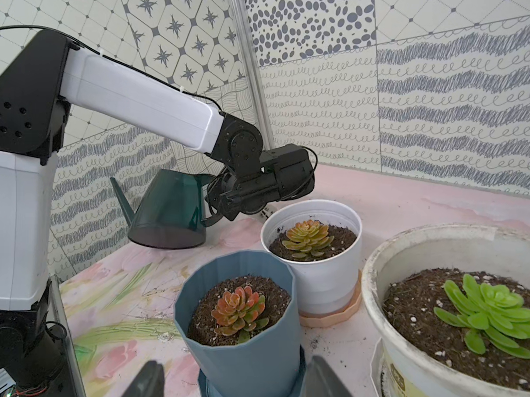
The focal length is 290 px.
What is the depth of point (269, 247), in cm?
42.5
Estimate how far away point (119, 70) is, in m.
0.331
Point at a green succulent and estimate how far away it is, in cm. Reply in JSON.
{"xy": [493, 313], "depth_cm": 22.0}
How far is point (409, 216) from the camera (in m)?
0.548
